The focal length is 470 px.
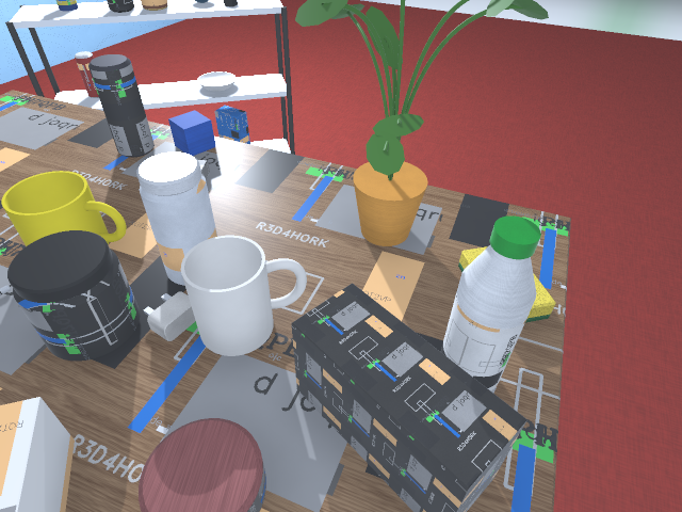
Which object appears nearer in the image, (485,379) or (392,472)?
(392,472)

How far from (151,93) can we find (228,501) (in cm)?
155.6

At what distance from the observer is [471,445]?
0.926 feet

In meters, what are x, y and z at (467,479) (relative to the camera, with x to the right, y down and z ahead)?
(0.072, 0.128, 0.267)

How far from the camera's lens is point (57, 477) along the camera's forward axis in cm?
33.3

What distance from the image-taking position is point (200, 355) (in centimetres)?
43.7

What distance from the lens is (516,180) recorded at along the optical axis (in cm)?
220.2

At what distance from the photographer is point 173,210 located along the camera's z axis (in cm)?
42.9

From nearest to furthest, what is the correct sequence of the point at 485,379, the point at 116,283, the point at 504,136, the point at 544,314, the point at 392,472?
the point at 392,472
the point at 485,379
the point at 116,283
the point at 544,314
the point at 504,136

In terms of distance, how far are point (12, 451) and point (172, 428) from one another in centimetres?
11.2

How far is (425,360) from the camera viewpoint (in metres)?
0.327

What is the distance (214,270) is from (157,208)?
7.7cm

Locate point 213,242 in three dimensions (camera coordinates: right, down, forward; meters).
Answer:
(-0.117, -0.012, 0.428)

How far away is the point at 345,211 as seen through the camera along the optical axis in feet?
1.986

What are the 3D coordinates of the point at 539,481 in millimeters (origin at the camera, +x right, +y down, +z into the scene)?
(153, 173, 357)

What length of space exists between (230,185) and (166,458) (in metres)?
0.398

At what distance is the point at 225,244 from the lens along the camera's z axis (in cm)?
43.4

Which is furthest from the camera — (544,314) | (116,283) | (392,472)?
(544,314)

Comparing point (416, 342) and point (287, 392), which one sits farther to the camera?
point (287, 392)

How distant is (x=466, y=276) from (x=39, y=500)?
323 mm

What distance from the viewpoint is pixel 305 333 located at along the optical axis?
1.124 ft

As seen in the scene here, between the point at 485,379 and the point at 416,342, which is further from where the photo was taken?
the point at 485,379

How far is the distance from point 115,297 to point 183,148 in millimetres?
352
